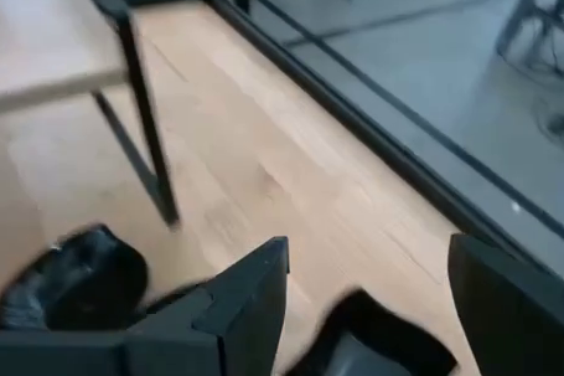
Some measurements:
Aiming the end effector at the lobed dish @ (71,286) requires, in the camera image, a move down.
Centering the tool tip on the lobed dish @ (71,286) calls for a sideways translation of 17.9 centimeters left.
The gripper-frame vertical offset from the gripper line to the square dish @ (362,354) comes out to 15.2 centimeters down.
